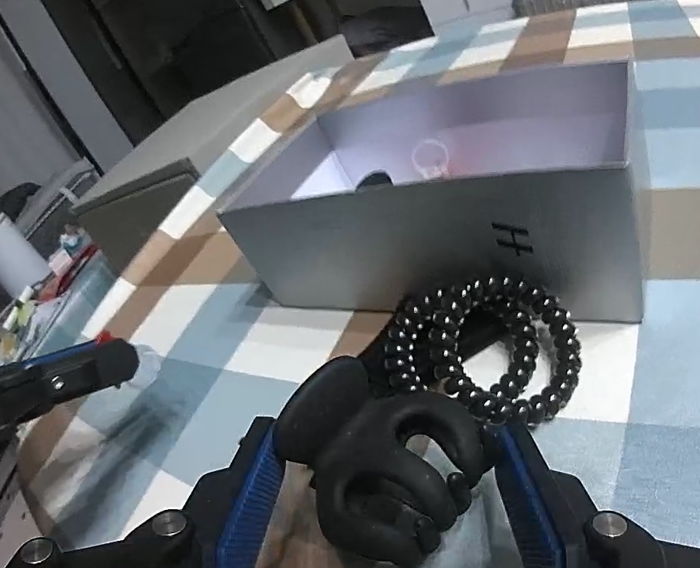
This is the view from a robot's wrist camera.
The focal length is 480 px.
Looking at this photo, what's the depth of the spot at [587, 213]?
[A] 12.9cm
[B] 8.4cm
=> A
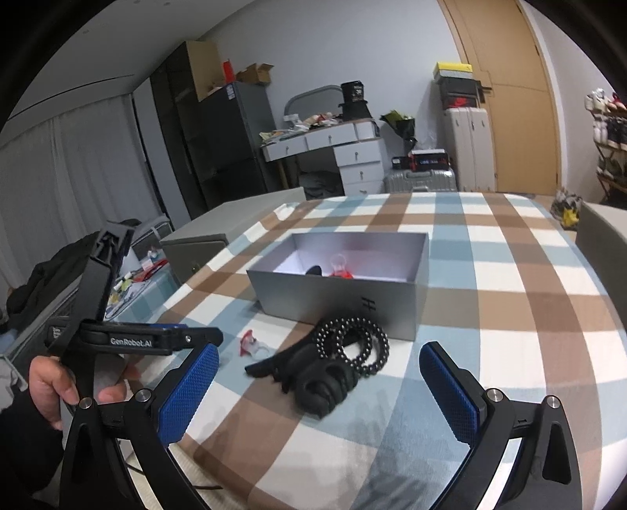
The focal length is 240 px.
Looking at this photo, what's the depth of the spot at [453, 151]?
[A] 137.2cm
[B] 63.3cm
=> A
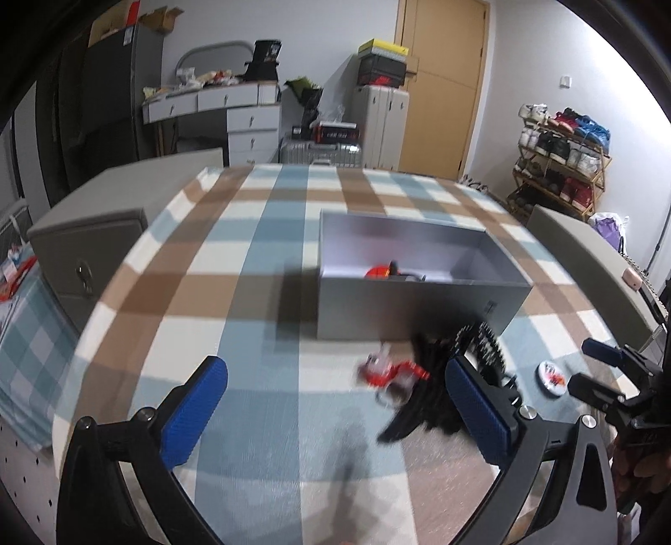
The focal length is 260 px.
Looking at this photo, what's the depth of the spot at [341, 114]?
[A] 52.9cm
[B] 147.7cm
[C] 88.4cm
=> B
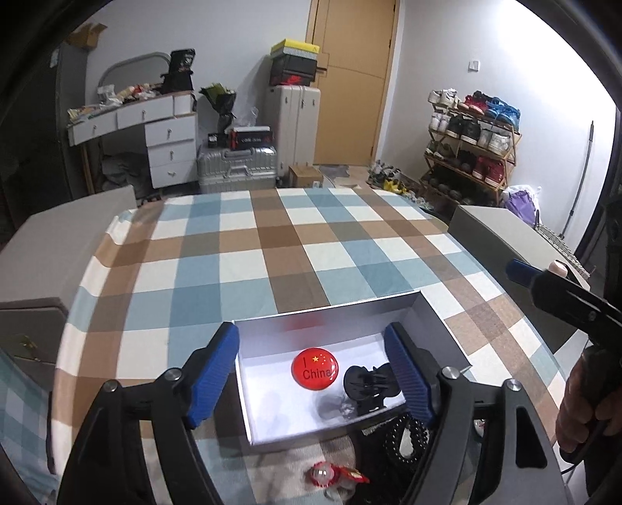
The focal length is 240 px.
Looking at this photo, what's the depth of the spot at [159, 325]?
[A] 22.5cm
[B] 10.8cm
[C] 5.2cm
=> A
